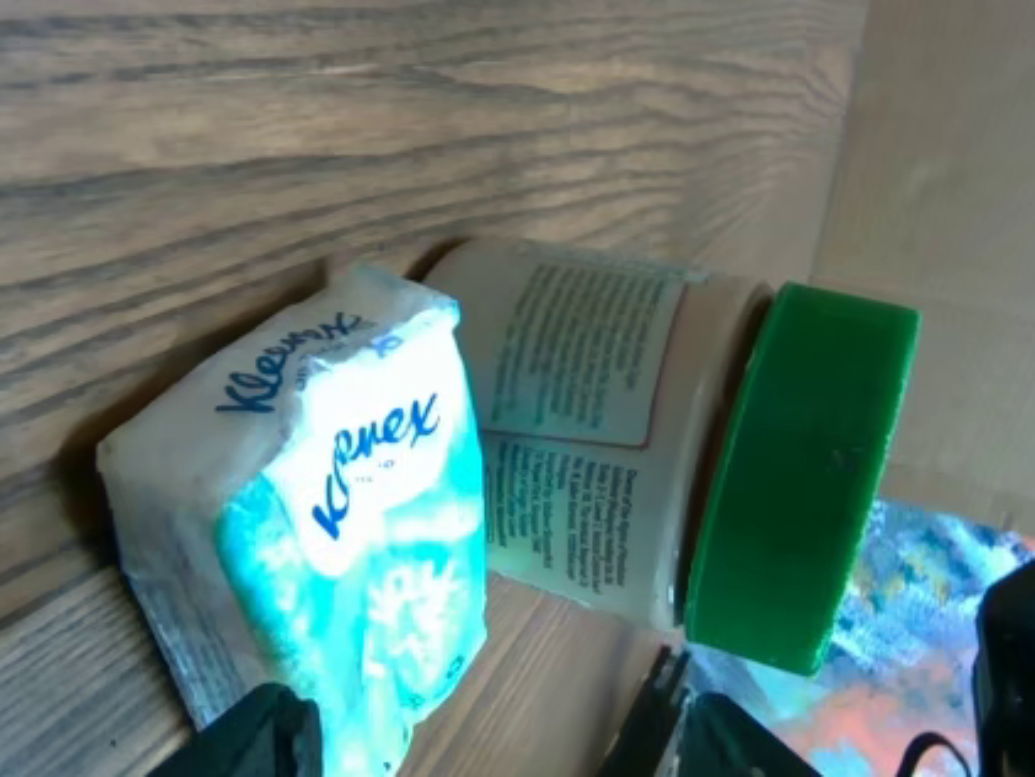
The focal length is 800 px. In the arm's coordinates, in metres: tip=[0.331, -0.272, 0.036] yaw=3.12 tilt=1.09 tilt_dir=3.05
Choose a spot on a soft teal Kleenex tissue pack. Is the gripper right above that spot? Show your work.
Soft teal Kleenex tissue pack: at (291, 475)
Going straight down, the gripper lands at: (347, 666)
Offset right in the image ≈ -0.002 m
Offset up in the image ≈ 0.028 m
Image right, in the arm's axes = (cos(yaw), sin(yaw)) = (cos(3.12), sin(3.12)) = (-1.000, 0.022)
Image up, in the arm's axes = (-sin(yaw), cos(yaw)) = (-0.022, -1.000)
Move = offset right × image right + offset up × image up = -0.002 × (-1.000, 0.022) + 0.028 × (-0.022, -1.000) = (0.001, -0.028) m
Target = tip + move = (0.331, -0.272) + (0.001, -0.028) = (0.332, -0.300) m
Distance to move = √(0.001² + (-0.028)²) = 0.028 m
Lined up (within 0.02 m)? 0.028 ≥ 0.02, so no
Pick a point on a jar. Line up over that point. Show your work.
Jar: at (684, 394)
Going straight down, the gripper lands at: (347, 666)
Offset right in the image ≈ 0.052 m
Offset up in the image ≈ 0.023 m
Image right, in the arm's axes = (cos(yaw), sin(yaw)) = (cos(3.12), sin(3.12)) = (-1.000, 0.022)
Image up, in the arm's axes = (-sin(yaw), cos(yaw)) = (-0.022, -1.000)
Move = offset right × image right + offset up × image up = 0.052 × (-1.000, 0.022) + 0.023 × (-0.022, -1.000) = (-0.053, -0.022) m
Target = tip + move = (0.331, -0.272) + (-0.053, -0.022) = (0.278, -0.294) m
Distance to move = √((-0.053)² + (-0.022)²) = 0.057 m
Lined up to begin with (within 0.02 m)? 0.057 ≥ 0.02, so no
